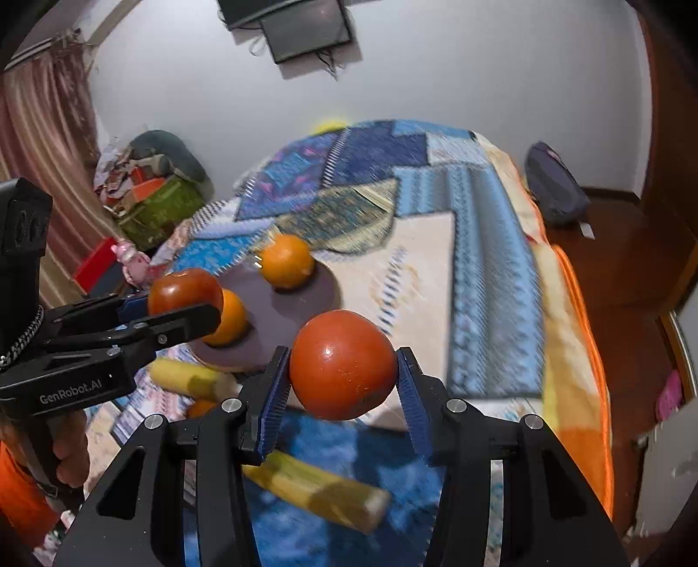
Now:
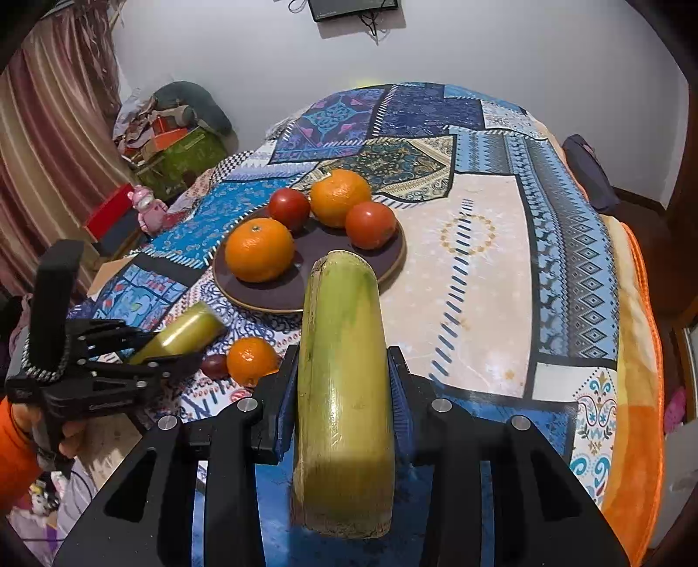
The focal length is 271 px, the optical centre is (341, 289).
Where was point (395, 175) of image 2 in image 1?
[340, 227]
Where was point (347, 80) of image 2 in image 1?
[309, 121]
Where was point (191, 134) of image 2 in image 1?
[168, 183]
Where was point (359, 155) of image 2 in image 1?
[311, 209]
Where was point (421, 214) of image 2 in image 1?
[357, 268]
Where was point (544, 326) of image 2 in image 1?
[458, 368]
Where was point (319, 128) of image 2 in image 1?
[277, 183]
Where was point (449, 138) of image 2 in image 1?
[393, 181]
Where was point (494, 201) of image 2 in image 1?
[426, 246]
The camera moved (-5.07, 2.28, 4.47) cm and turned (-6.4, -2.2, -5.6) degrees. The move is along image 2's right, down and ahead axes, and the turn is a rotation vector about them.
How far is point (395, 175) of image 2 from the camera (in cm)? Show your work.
Match in image 1: (340, 227)
Lens distortion: too large to triangulate
Depth by eye ≈ 35.0 cm
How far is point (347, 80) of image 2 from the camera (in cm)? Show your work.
Match in image 1: (309, 121)
Lens distortion: too large to triangulate
Depth by eye ≈ 106.3 cm
